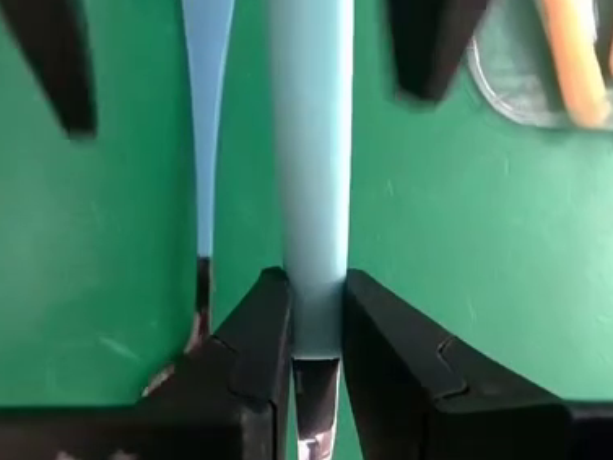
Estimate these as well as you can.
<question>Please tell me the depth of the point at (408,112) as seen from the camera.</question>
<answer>Roughly 20.8 centimetres from the viewpoint.</answer>
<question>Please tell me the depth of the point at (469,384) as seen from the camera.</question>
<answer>Roughly 6.6 centimetres from the viewpoint.</answer>
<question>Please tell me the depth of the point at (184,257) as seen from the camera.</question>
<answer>Roughly 17.3 centimetres from the viewpoint.</answer>
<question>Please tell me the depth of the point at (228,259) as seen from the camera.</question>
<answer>Roughly 17.7 centimetres from the viewpoint.</answer>
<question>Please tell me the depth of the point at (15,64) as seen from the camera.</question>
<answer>Roughly 16.2 centimetres from the viewpoint.</answer>
